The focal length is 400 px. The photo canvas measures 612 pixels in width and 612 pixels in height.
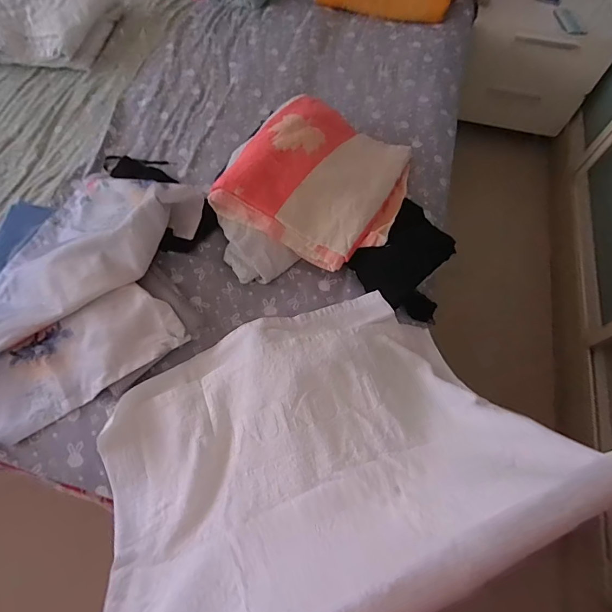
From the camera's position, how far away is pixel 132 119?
113.1cm

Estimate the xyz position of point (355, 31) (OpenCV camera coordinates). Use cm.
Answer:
(17.6, -99.7, 139.6)

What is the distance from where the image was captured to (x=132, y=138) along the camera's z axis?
1102 millimetres

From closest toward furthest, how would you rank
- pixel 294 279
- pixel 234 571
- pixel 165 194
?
1. pixel 234 571
2. pixel 165 194
3. pixel 294 279

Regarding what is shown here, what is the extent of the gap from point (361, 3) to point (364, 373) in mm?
1406

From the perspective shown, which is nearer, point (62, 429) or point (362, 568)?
point (362, 568)

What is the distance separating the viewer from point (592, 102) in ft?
5.544

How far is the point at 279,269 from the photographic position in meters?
0.930

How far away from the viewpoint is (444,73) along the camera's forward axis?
52.14 inches

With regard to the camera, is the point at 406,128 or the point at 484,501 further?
the point at 406,128

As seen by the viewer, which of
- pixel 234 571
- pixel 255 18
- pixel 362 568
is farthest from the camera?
pixel 255 18

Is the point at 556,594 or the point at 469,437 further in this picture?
the point at 556,594

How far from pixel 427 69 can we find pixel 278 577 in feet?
4.832

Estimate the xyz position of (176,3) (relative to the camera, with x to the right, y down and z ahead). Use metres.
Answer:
(-0.490, -1.144, 1.428)

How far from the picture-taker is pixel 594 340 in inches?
51.15

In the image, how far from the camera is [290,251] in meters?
0.923

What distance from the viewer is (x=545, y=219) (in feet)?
6.109

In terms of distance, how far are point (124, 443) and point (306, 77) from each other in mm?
1192

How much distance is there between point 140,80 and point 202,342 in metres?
0.911

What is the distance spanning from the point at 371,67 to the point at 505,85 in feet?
2.740

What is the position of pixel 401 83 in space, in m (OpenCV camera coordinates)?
(0.318, -0.747, 1.306)

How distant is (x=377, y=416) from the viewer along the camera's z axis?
2.493 feet

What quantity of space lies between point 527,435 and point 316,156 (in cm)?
70.5
